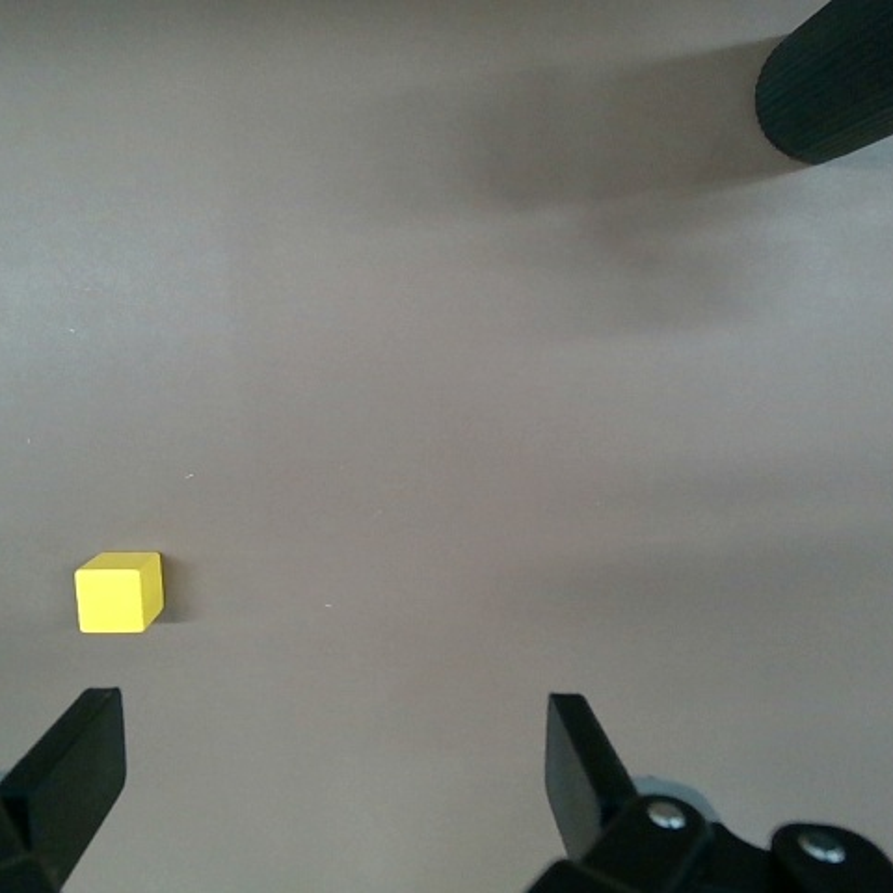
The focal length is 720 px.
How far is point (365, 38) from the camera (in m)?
0.523
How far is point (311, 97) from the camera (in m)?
0.530
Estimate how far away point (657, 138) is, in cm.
53.1
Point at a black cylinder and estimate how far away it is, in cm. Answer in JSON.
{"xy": [866, 69], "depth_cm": 39.5}
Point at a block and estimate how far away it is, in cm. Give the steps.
Pixel: (118, 585)
Opposite edges: (77, 592), (162, 592)
Size in pixels = 162 - 77 = 85 px
Real size: about 6.4 cm
Depth = focal length * real size / size in pixels = 720 * 6.4 / 85 = 54.2 cm
